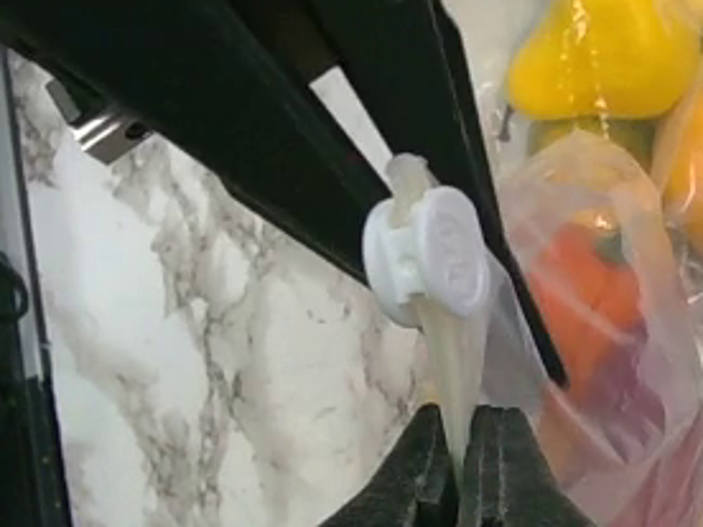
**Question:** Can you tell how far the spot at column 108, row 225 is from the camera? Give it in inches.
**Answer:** 23.8 inches.

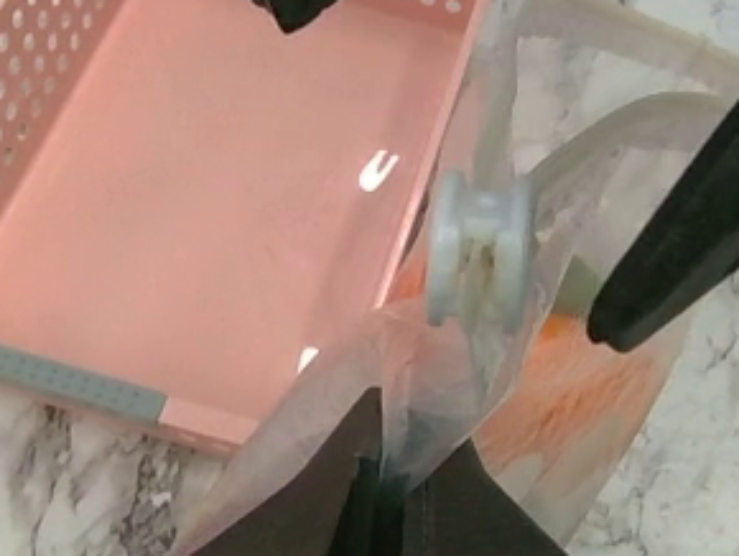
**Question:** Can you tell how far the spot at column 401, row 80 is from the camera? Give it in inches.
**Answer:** 21.5 inches.

